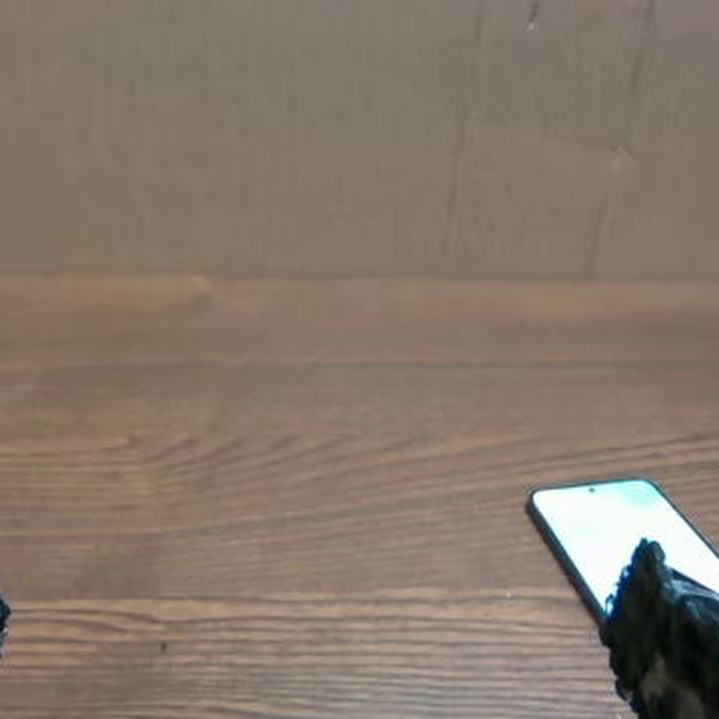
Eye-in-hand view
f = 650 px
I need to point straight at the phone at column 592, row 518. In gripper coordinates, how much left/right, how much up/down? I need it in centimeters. right: 14.4 centimetres, then down: 15.1 centimetres
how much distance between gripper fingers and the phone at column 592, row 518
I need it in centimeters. approximately 28.8 centimetres
